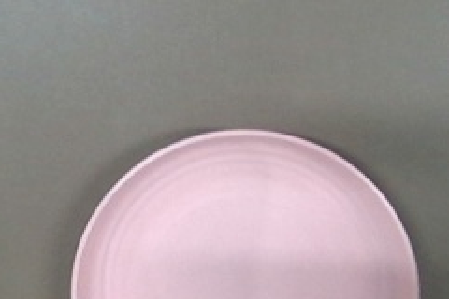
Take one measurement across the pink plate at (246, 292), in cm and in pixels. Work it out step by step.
True size ≈ 20.2 cm
Edge pixels: (72, 295), (418, 295)
Size in pixels = 418 − 72 = 346 px
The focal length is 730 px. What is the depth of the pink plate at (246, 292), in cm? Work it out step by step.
Depth = focal length × true size ÷ size in pixels = 730 × 20.2 ÷ 346 = 42.6 cm
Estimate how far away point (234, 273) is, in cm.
43.5
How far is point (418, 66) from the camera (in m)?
0.408
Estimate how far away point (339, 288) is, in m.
0.433
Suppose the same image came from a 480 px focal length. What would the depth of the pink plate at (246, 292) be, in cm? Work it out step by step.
Depth = focal length × true size ÷ size in pixels = 480 × 20.2 ÷ 346 = 28.0 cm
